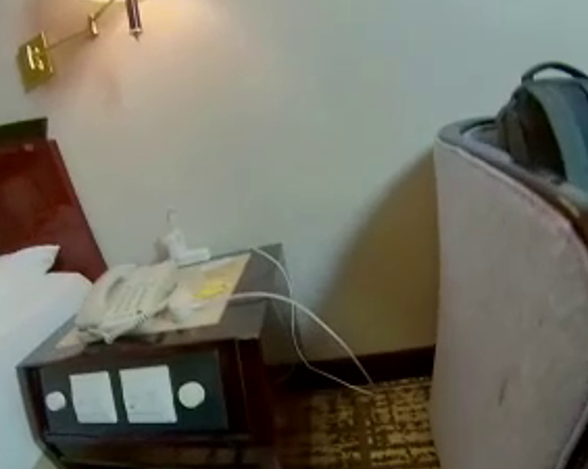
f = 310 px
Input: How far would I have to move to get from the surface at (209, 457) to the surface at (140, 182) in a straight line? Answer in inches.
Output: 27.7 in.
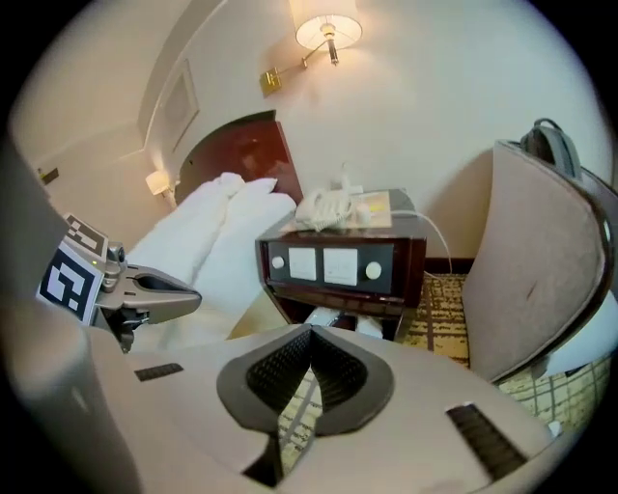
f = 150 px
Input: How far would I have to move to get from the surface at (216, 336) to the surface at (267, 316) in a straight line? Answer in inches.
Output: 9.6 in.
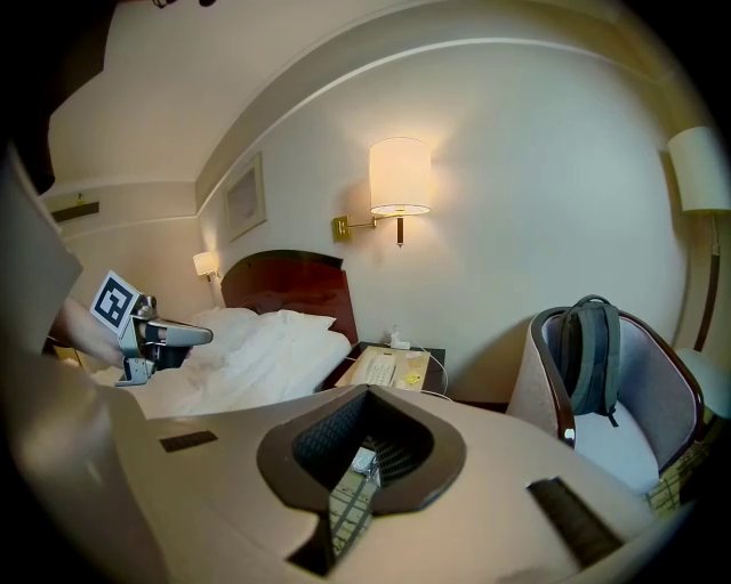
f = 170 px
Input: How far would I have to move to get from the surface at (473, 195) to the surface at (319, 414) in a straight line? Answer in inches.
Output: 34.6 in.
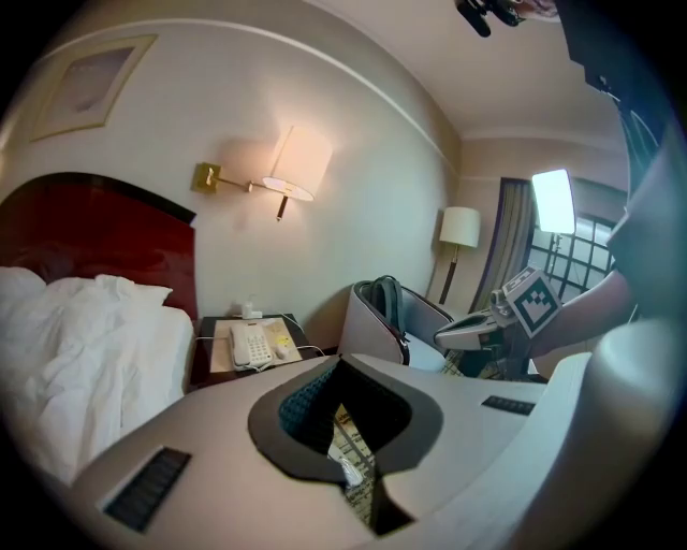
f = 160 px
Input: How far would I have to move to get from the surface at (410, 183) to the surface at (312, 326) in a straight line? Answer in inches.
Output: 57.1 in.
